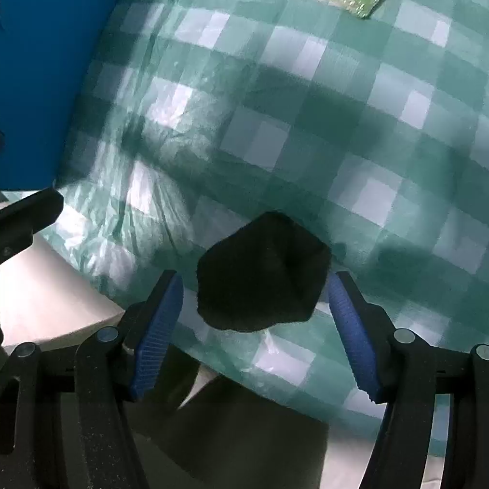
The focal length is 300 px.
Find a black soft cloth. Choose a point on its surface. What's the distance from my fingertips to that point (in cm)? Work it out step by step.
Where the fingertips would meet: at (257, 284), depth: about 12.9 cm
Black soft cloth: at (260, 278), depth: about 13.0 cm
Forward = object depth - fingertip depth = 13.0 - 12.9 = 0.1 cm
Right of the fingertips: about 0.1 cm
Down from the fingertips: about -0.3 cm
Straight-line distance = sqrt(forward^2 + right^2 + down^2) = sqrt(0.1^2 + 0.1^2 + (-0.3)^2) = 0.3 cm
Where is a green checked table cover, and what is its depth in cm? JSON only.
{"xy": [464, 145], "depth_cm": 13.9}
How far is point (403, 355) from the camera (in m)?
0.066
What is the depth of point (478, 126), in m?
0.136
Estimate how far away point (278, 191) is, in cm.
16.8
